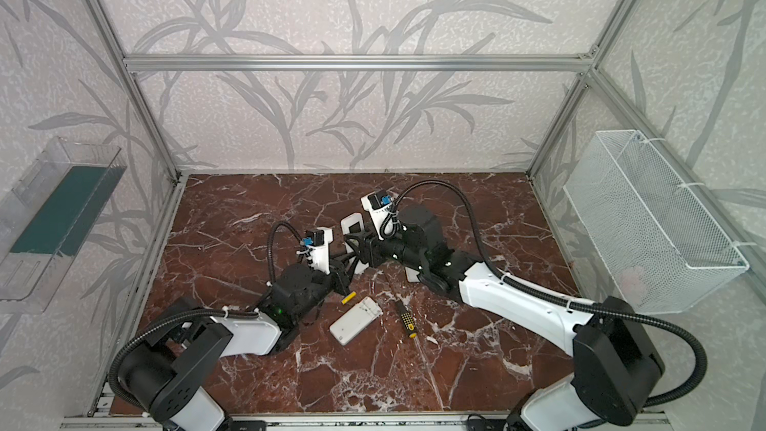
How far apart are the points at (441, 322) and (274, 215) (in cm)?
55.8
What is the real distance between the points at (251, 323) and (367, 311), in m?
0.403
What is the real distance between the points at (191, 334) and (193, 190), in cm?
77.9
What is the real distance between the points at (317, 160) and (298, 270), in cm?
63.0
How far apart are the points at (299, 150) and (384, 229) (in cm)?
59.5
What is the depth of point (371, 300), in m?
0.948
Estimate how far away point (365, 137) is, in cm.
119.2
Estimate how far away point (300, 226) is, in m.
1.114
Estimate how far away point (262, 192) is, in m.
1.206
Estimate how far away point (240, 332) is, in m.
0.555
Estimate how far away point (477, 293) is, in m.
0.586
